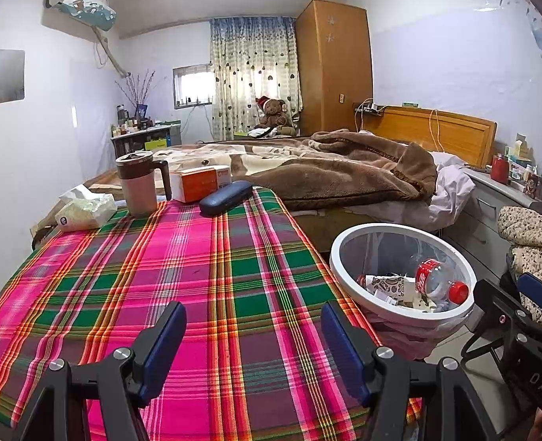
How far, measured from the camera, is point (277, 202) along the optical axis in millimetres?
528

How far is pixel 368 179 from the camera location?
31.28 inches

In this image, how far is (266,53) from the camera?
7.733 feet

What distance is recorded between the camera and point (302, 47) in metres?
2.166

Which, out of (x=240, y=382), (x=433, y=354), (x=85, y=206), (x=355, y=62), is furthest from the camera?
(x=355, y=62)

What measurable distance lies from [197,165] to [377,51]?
200.2cm

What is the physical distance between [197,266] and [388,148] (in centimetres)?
122.4

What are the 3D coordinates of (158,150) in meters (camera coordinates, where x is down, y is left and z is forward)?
(-0.605, 0.925, 1.822)

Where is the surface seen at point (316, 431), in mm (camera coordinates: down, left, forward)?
(150, -36, 124)

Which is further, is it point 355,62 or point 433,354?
point 355,62

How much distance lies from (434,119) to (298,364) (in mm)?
1636

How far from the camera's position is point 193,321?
22.9 centimetres

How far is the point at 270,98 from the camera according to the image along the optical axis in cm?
260.6

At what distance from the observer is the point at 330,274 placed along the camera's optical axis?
11.78 inches

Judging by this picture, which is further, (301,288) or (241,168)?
(241,168)

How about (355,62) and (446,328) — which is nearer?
(446,328)

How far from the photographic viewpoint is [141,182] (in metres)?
0.459

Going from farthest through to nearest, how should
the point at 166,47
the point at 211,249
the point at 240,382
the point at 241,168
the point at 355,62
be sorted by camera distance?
1. the point at 166,47
2. the point at 355,62
3. the point at 241,168
4. the point at 211,249
5. the point at 240,382

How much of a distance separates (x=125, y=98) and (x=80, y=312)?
2.985m

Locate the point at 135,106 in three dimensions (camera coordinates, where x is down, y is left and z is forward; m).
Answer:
(-1.411, 1.584, 2.353)

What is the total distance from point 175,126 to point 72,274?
8.351ft

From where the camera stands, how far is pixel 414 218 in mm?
750

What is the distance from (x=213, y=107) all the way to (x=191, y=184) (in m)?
2.418
